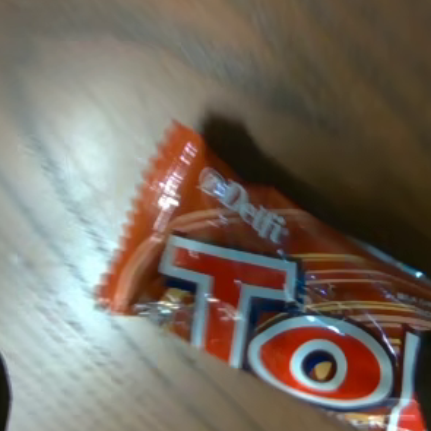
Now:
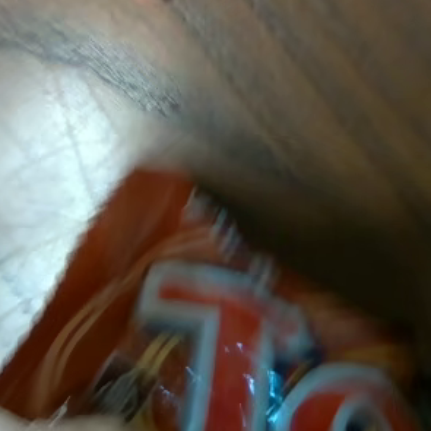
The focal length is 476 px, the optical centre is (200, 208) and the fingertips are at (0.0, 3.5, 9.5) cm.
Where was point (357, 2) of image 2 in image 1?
out of view
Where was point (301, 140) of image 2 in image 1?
[328, 90]
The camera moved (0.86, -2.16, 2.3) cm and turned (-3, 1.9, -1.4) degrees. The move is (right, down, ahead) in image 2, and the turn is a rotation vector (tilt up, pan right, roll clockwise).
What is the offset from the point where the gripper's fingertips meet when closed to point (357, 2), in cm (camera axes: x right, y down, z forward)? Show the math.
Match in image 1: out of view, so can't triangulate
Estimated depth ≈ 8.5 cm
Right of the camera = (x - centre x) * depth / focal length = (357 - 200) * 8.5 / 476 = 2.8 cm
Down from the camera = (y - centre y) * depth / focal length = (2 - 208) * 8.5 / 476 = -3.7 cm
Offset = (right, down, depth) - fingertips = (2.8, -3.7, 8.5) - (0.0, 3.5, 9.5) = (2.8, -7.2, -1.0) cm
Is that point where the fingertips would close? no
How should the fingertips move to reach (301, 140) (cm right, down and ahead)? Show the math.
Match in image 1: (328, 90)
Lens distortion: small
With the camera's turn undone = (328, 90) rotated by (3, -1.9, 1.4) degrees = (316, 67)
Parallax in y = 67 - 140 = -73 px
Pixels from centre = 67 - 208 = -141 px
Depth = (focal length * move down - pixels from centre * move ahead) / parallax = (476 * (-2.16) - (-141) * 2.3) / (-73) = (-1028.16 - (-324.3)) / (-73) = -703.86 / (-73) = 9.6 cm
Right of the camera = (x - centre x) * depth / focal length = (301 - 200) * 9.6 / 476 = 2.0 cm
Down from the camera = (y - centre y) * depth / focal length = (140 - 208) * 9.6 / 476 = -1.4 cm
Offset = (right, down, depth) - fingertips = (2.0, -1.4, 9.6) - (0.0, 3.5, 9.5) = (2.0, -4.9, 0.1) cm
Is that point where the fingertips would close? no
